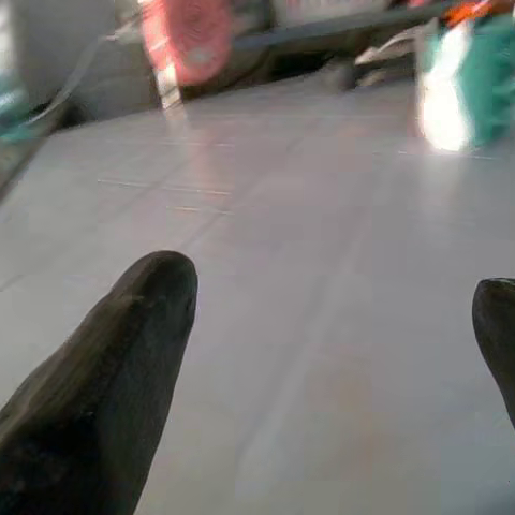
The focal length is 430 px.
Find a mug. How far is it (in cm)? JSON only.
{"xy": [479, 67], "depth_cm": 32.9}
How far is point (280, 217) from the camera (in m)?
0.316
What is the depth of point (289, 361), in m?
0.193
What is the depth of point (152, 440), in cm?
7.8
